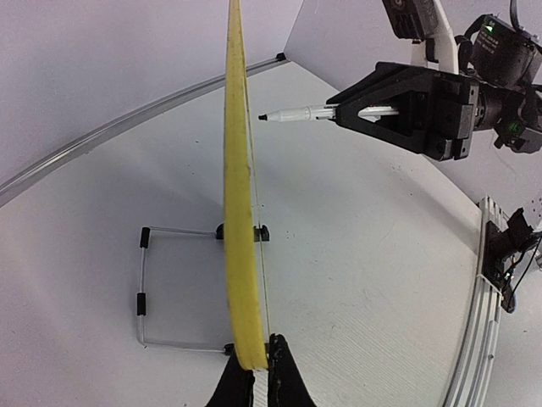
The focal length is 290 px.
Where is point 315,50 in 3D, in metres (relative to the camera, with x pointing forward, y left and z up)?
(0.781, -0.155, 0.444)

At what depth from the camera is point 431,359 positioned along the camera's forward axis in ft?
1.184

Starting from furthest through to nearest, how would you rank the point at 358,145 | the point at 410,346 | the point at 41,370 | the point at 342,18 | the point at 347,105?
the point at 342,18, the point at 358,145, the point at 410,346, the point at 41,370, the point at 347,105

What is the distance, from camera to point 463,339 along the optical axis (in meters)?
0.396

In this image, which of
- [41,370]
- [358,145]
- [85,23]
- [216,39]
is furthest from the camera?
[358,145]

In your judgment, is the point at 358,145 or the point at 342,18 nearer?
the point at 358,145

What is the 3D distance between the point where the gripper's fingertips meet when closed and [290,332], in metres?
0.278

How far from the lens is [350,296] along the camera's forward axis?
1.301ft

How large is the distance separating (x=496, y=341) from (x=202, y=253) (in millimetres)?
587

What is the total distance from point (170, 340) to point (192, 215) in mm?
177

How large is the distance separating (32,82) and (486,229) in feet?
3.213

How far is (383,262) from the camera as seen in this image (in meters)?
0.450

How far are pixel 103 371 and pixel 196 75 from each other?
58.9cm

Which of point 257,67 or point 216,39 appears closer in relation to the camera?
point 216,39

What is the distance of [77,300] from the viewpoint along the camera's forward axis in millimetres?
286

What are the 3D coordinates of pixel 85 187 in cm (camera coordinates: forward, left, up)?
(37.7, 26.9, 1.6)

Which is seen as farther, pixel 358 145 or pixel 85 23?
pixel 358 145

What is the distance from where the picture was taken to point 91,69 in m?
0.379

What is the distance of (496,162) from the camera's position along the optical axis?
0.604 metres

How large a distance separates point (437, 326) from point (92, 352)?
20.36 inches

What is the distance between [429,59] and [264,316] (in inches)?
13.20

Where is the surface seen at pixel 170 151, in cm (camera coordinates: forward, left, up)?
(46.3, 15.6, 7.9)

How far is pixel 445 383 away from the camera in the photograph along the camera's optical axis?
0.338 m

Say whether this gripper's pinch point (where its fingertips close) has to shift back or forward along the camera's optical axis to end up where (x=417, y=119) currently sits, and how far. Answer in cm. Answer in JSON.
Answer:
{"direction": "forward", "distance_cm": 10.3}

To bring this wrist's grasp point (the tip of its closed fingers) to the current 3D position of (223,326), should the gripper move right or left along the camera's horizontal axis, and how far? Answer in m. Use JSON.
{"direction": "left", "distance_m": 0.050}

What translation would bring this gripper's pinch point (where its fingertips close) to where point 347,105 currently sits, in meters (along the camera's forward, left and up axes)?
(0.090, -0.057, 0.115)

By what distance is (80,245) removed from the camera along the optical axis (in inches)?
12.90
